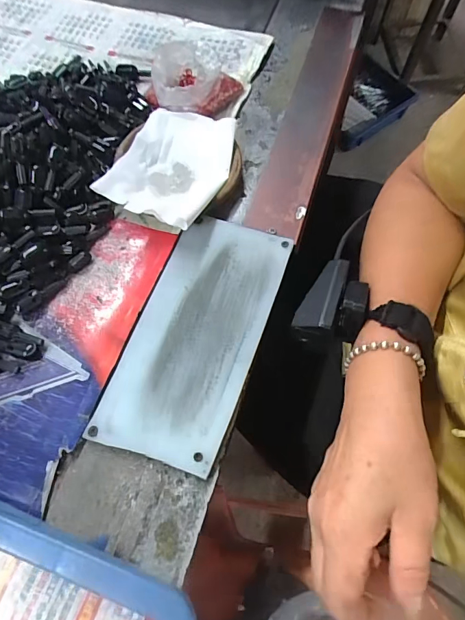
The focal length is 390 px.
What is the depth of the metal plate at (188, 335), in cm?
30.3
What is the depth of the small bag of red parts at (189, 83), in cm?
38.5
